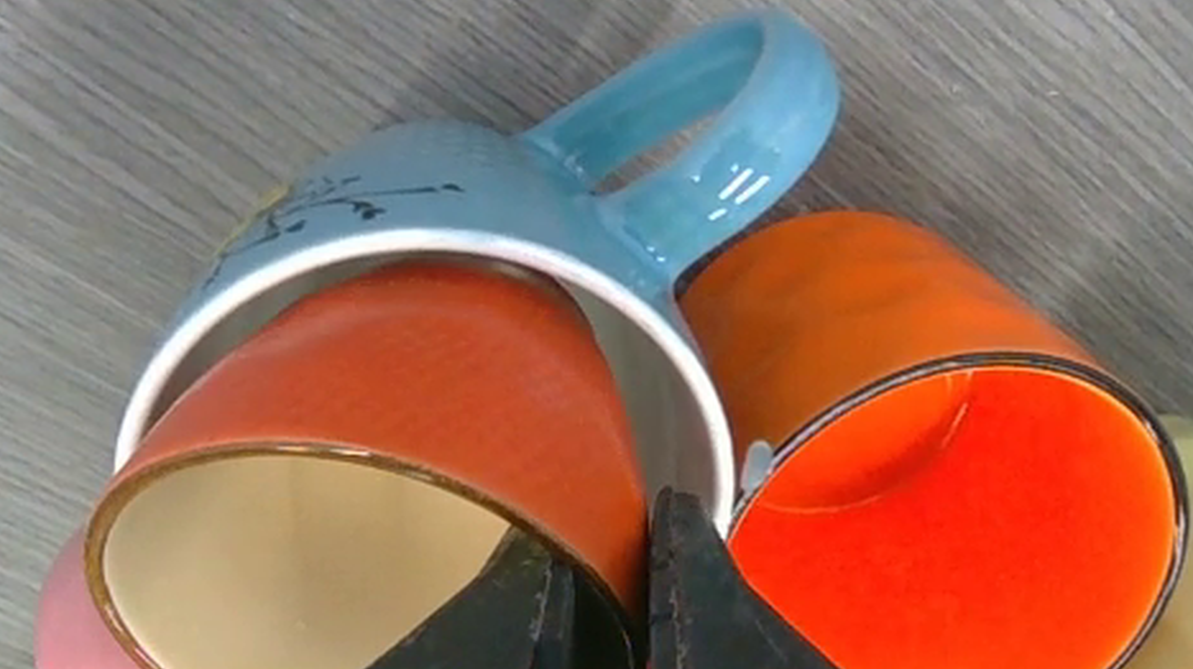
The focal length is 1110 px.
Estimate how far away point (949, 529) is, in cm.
25.1
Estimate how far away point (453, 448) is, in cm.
11.0
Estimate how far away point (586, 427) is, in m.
0.126
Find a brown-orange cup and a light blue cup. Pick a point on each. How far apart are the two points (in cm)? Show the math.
Brown-orange cup: pixel (404, 427), depth ~ 10.9 cm
Light blue cup: pixel (440, 185), depth ~ 14.4 cm
Offset in the image plane ~ 3.0 cm
Depth offset = 14.4 - 10.9 = 3.5 cm
Total distance = sqrt(offset in the image plane**2 + depth offset**2) = sqrt(3.0**2 + 3.5**2) = 4.6 cm
